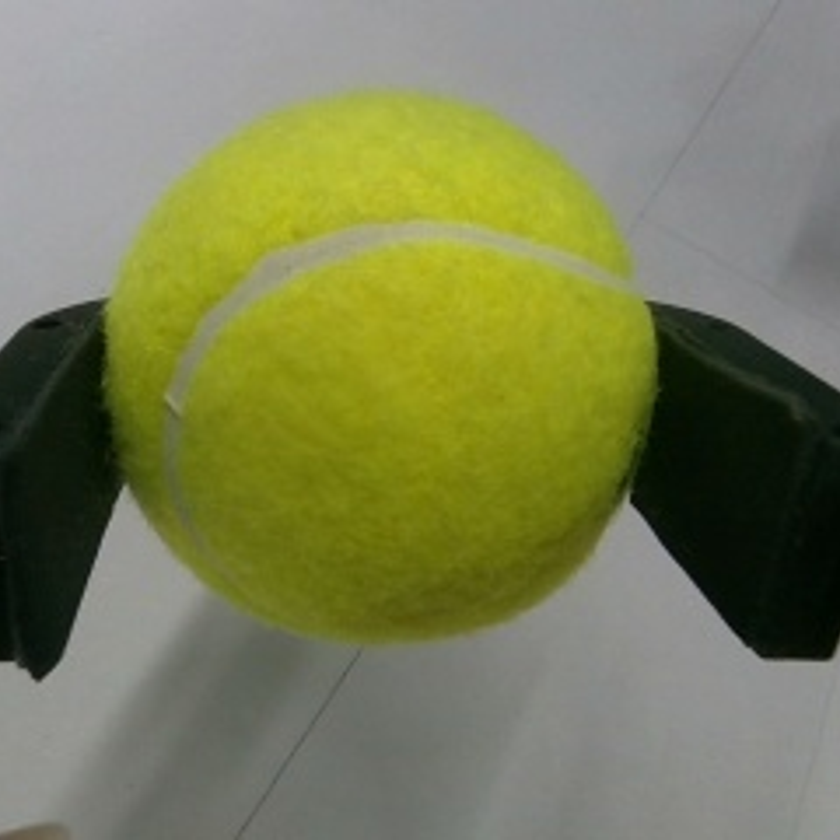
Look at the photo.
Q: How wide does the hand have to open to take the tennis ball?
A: 6.4 centimeters
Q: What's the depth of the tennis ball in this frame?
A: 7.6 centimeters
